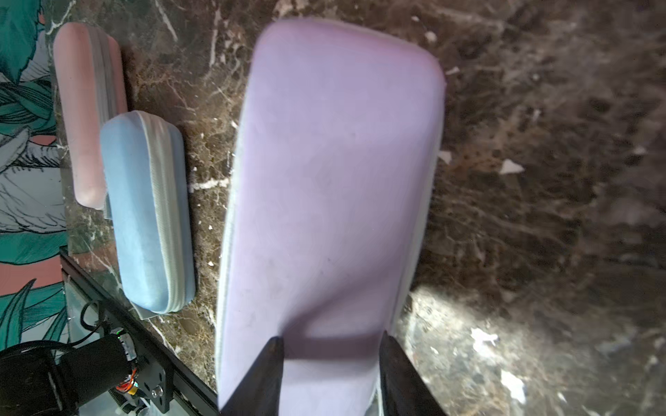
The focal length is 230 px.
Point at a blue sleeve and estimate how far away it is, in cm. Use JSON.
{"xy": [143, 216], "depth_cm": 20.0}
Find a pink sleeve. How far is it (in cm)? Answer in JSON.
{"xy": [90, 108], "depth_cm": 23.2}
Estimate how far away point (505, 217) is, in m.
0.110
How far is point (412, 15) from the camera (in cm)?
11.8
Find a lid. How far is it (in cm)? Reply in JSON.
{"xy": [335, 162], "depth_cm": 8.4}
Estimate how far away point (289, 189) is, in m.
0.086
